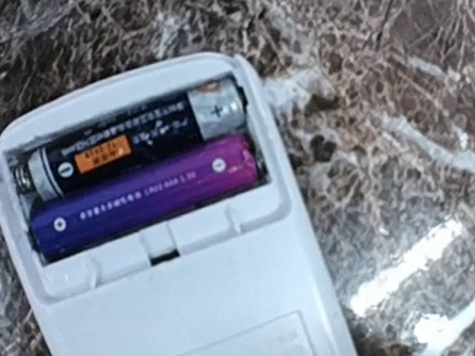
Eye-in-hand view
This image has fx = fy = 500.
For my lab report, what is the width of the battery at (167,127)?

To fit around the battery at (167,127), the fingers should spread 1.0 centimeters.

